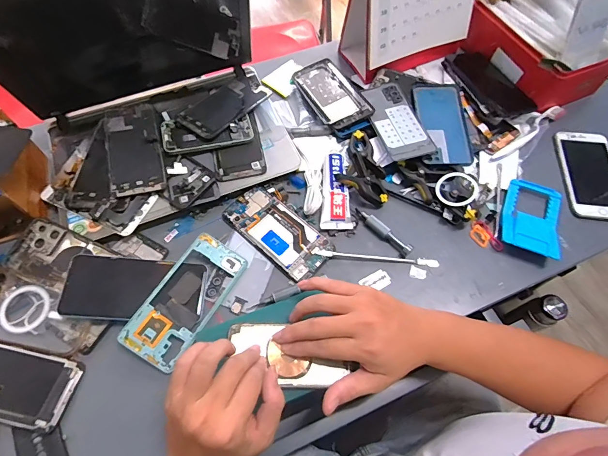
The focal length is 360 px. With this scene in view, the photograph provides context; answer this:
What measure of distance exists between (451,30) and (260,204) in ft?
1.524

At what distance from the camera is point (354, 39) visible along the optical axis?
61.2cm

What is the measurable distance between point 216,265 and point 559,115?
1.952 feet

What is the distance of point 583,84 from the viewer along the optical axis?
559 millimetres

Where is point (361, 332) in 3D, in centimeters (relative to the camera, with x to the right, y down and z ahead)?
(5.8, 10.6, 35.9)

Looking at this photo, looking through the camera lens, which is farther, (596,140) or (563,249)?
(596,140)

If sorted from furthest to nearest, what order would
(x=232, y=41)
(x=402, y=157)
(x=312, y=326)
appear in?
(x=232, y=41) → (x=402, y=157) → (x=312, y=326)

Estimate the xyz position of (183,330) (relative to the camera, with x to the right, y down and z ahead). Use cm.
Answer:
(-14.3, 12.2, 42.5)

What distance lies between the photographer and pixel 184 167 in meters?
0.520

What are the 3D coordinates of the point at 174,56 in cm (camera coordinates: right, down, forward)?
(-21.1, -27.9, 58.1)

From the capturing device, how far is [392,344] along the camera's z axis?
365mm

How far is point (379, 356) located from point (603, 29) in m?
0.616

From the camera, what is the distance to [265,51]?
3.917 ft

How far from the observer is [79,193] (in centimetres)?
49.1

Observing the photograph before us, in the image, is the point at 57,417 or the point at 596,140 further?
the point at 596,140

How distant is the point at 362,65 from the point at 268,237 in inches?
14.24

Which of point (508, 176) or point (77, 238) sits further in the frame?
point (508, 176)

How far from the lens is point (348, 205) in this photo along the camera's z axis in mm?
497

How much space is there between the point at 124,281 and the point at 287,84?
41.4cm

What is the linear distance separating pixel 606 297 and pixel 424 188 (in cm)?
111.1

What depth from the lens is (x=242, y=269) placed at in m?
0.468

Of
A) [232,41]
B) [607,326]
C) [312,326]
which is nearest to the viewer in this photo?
[312,326]

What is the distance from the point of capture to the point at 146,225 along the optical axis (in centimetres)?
49.1
